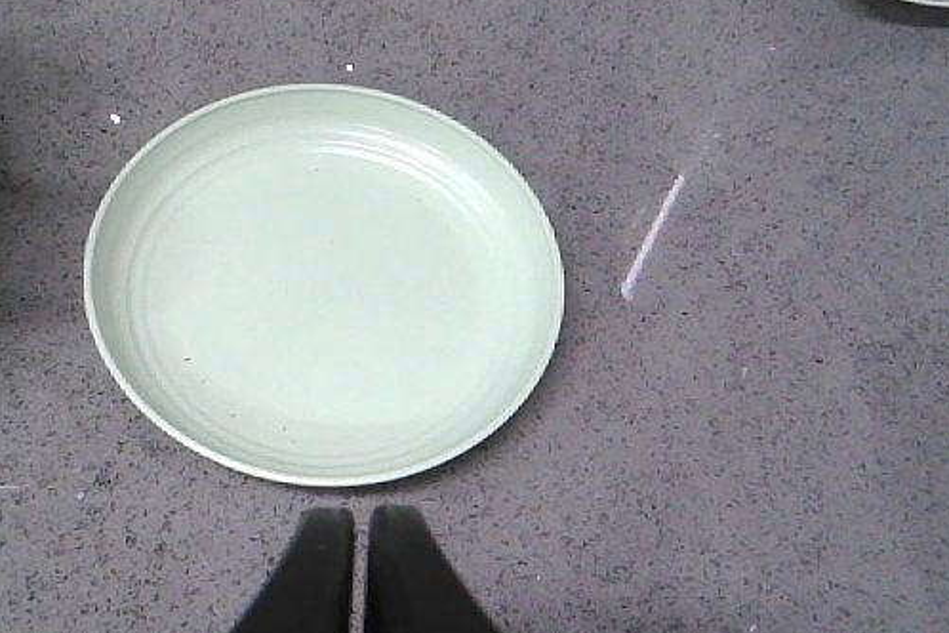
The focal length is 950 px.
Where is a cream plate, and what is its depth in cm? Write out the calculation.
Position in the image: (323, 275)
Opposite edges: (84, 285), (563, 285)
Size in pixels = 563 - 84 = 479 px
True size ≈ 19.5 cm
Depth = focal length * true size / size in pixels = 950 * 19.5 / 479 = 38.7 cm
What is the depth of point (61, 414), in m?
0.379
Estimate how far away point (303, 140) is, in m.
0.441
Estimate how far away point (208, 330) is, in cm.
39.5
